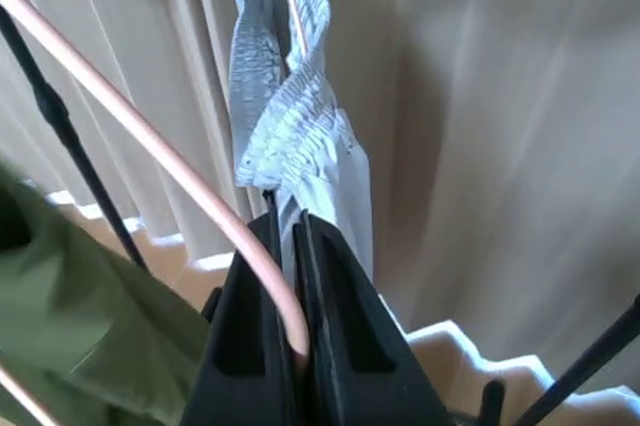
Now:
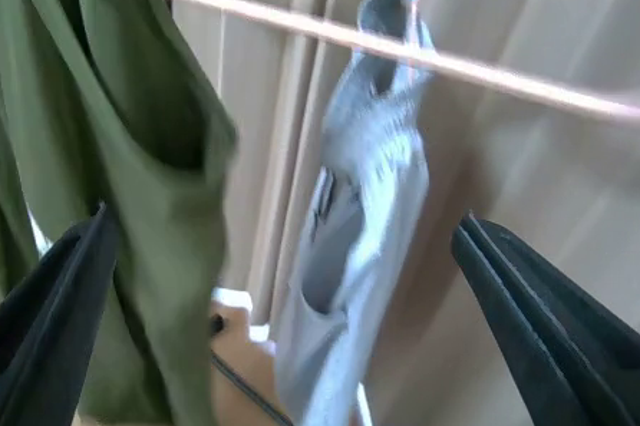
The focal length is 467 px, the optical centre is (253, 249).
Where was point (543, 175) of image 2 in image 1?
[490, 50]
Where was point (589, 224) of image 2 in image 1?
[554, 84]
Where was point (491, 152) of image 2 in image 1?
[427, 44]
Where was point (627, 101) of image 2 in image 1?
out of view
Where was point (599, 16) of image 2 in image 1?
out of view
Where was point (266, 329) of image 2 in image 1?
hidden
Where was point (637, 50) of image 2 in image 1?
out of view
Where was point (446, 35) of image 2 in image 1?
out of view
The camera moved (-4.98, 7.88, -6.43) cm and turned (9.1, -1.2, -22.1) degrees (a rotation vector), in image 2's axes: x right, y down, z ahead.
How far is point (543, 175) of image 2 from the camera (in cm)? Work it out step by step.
In image 1: (490, 50)
Lens distortion: small
Without the rotation = (490, 50) rotated by (-9.1, 1.2, 22.1) degrees = (536, 230)
Disparity in y = 230 - 175 = 55 px
Pixels from centre = 230 - 249 = -19 px
Depth = (focal length · move down - pixels from centre · move ahead) / disparity = (467 · 7.88 - (-19) · (-6.43)) / 55 = (3679.96 - 122.17) / 55 = 3557.79 / 55 = 64.7 cm
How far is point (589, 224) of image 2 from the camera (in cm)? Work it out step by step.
In image 1: (554, 84)
Lens distortion: small
Without the rotation = (554, 84) rotated by (-9.1, 1.2, 22.1) degrees = (587, 284)
Disparity in y = 284 - 224 = 60 px
Pixels from centre = 284 - 249 = 35 px
Depth = (focal length · move down - pixels from centre · move ahead) / disparity = (467 · 7.88 - 35 · (-6.43)) / 60 = (3679.96 - (-225.05)) / 60 = 3905.01 / 60 = 65.1 cm
